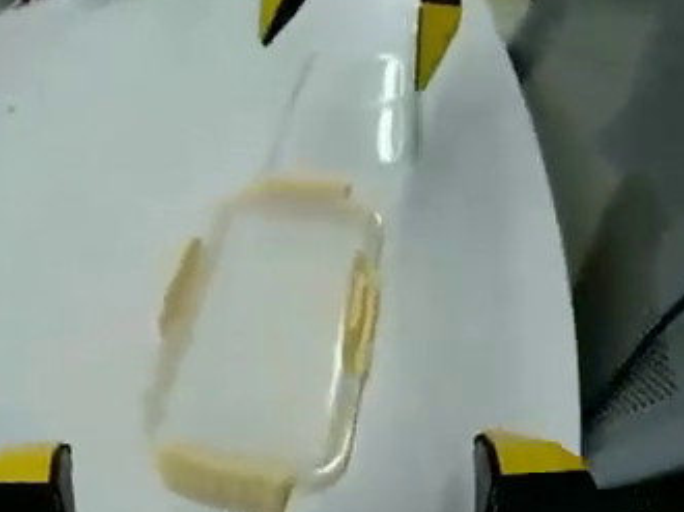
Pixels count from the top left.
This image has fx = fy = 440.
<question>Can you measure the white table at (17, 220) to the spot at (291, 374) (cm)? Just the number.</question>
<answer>27.6</answer>
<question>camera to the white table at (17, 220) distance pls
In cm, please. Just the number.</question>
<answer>30.0</answer>
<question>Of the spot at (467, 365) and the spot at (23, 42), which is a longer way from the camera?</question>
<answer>spot at (23, 42)</answer>
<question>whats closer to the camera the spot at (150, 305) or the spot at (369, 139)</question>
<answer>spot at (150, 305)</answer>
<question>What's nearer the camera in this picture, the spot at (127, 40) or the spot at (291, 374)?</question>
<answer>spot at (291, 374)</answer>
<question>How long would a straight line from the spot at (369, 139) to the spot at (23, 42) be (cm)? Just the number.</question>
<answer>71.9</answer>
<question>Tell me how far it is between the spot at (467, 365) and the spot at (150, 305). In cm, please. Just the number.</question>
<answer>18.8</answer>
